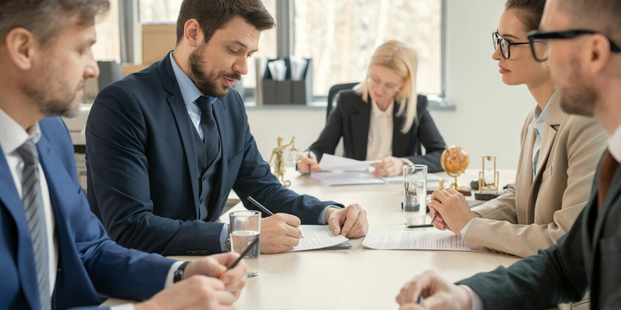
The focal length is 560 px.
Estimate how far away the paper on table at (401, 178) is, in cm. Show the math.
Endpoints: (382, 179), (442, 177)
Real size ≈ 30.3 cm
Size in the image = √((442 − 382)² + (179 − 177)²) = 60 px
Depth = focal length × real size / size in the image = 560 × 30.3 / 60 = 282.8 cm
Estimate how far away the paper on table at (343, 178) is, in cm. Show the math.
Endpoints: (313, 179), (381, 179)
Real size ≈ 34.4 cm
Size in the image = 381 − 313 = 68 px
Depth = focal length × real size / size in the image = 560 × 34.4 / 68 = 283.3 cm
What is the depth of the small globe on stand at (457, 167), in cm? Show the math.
Endpoints: (456, 145), (457, 191)
Real size ≈ 21.1 cm
Size in the image = √((457 − 456)² + (191 − 145)²) = 46 px
Depth = focal length × real size / size in the image = 560 × 21.1 / 46 = 256.9 cm
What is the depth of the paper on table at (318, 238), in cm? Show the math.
Endpoints: (290, 249), (348, 243)
Real size ≈ 17.5 cm
Size in the image = √((348 − 290)² + (249 − 243)²) = 58 px
Depth = focal length × real size / size in the image = 560 × 17.5 / 58 = 169.0 cm
